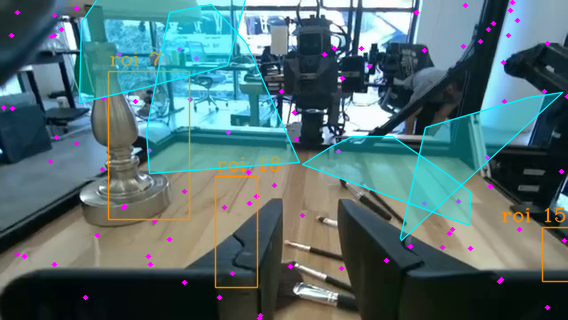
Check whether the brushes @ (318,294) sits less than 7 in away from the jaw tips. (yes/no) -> No.
